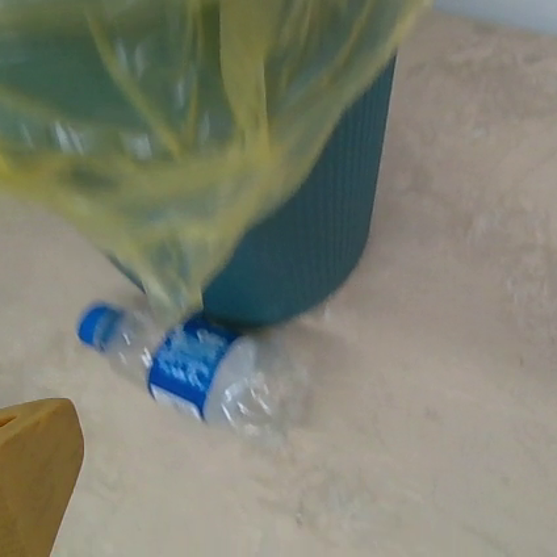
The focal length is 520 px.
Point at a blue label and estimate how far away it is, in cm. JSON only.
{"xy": [192, 352], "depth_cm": 30.5}
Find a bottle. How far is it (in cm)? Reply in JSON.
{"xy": [221, 376], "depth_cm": 29.8}
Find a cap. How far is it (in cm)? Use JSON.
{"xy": [101, 317], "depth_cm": 34.0}
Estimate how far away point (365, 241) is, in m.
0.392
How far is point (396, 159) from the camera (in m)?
0.448
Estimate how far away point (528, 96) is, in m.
0.480
